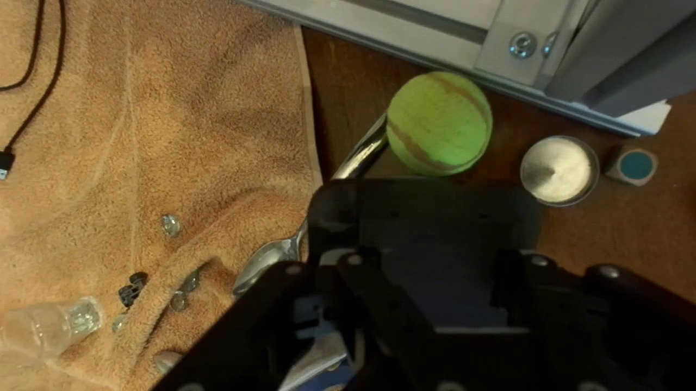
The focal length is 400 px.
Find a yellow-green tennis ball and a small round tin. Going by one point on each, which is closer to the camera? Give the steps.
Yellow-green tennis ball: pixel (440, 124), depth ≈ 20.0 cm
Small round tin: pixel (560, 171), depth ≈ 25.4 cm
Compare the depths: 20.0 < 25.4
Closer: yellow-green tennis ball
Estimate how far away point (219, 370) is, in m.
0.081
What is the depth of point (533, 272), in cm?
11.7
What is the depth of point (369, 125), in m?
0.300
